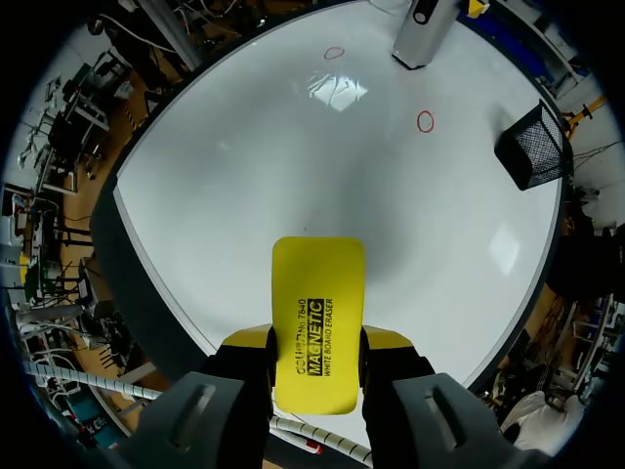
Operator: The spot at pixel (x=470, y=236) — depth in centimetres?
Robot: about 17.3 centimeters
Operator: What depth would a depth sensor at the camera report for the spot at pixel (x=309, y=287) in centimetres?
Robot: about 9.6 centimeters
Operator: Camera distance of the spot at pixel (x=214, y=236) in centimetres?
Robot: about 18.9 centimeters
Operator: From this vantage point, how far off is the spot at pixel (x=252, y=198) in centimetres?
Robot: about 18.9 centimeters
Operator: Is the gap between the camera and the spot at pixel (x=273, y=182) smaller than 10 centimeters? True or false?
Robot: false
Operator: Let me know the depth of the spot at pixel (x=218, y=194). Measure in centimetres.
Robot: about 19.2 centimeters
